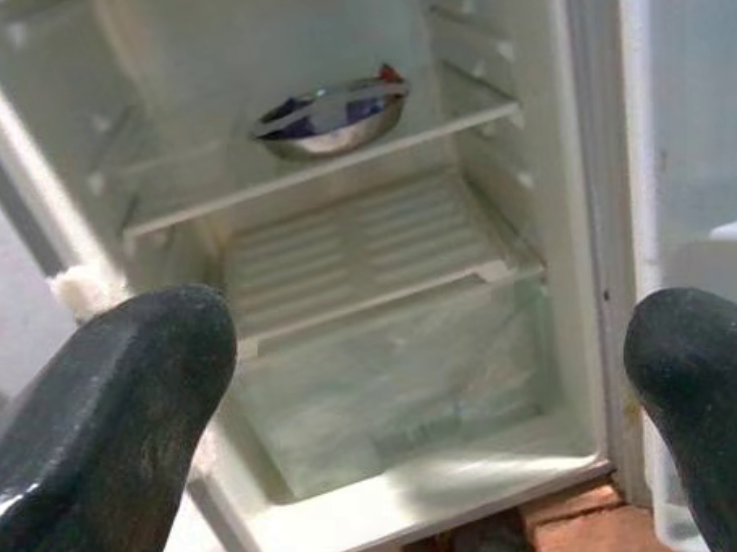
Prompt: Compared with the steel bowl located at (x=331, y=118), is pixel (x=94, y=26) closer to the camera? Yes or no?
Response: no

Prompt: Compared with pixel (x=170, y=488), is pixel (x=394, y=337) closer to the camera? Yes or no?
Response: no

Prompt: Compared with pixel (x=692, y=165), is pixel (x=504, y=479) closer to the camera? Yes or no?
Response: no

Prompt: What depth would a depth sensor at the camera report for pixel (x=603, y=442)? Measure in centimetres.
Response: about 72.5 centimetres

